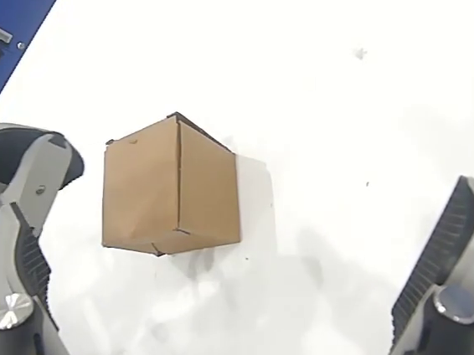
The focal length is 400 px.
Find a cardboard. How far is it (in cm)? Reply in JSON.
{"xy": [167, 177], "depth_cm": 28.8}
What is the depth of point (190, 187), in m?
0.290
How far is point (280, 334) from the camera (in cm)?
29.0
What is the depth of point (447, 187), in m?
0.256
